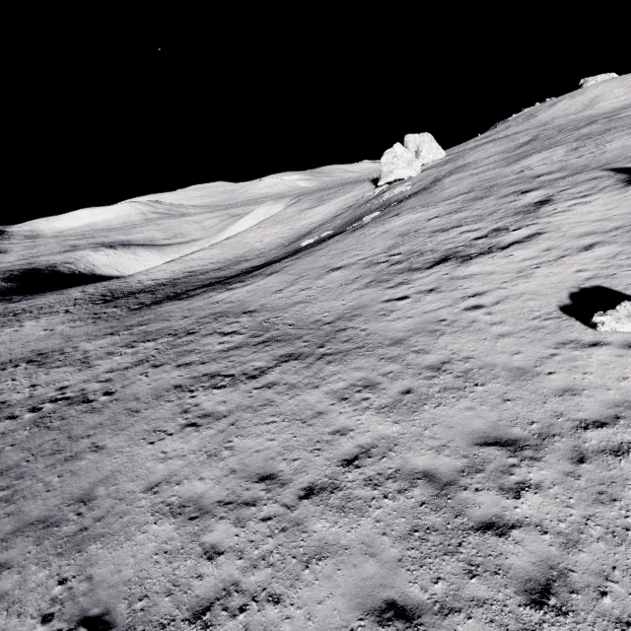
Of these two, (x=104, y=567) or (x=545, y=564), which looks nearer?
(x=545, y=564)

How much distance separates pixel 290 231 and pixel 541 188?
1719 inches

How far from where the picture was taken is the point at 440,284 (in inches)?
581

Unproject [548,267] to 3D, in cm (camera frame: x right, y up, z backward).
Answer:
(952, 195, -1288)

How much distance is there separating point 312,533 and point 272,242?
54160 mm

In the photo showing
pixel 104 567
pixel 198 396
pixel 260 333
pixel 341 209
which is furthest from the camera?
pixel 341 209

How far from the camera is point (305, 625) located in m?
5.34

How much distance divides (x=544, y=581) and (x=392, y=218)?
85.9 feet

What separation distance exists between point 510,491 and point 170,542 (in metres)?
7.60

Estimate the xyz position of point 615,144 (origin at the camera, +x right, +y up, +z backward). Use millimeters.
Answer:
(22778, 12979, -23938)

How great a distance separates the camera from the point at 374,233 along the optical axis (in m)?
25.9

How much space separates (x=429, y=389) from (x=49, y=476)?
42.4 ft

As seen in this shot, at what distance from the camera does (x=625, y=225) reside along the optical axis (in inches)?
531

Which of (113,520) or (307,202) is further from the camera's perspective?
(307,202)

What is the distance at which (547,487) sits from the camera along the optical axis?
6.14m

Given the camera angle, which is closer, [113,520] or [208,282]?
[113,520]

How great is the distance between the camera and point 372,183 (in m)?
65.7

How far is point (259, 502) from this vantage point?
770 cm

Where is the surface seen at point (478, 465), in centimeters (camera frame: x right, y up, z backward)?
(358, -330, -693)

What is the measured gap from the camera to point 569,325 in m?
9.74

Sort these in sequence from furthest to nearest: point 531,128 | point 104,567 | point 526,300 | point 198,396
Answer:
point 531,128 > point 198,396 > point 526,300 > point 104,567

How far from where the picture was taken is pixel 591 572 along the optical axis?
493 centimetres

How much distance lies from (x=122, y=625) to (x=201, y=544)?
175 cm
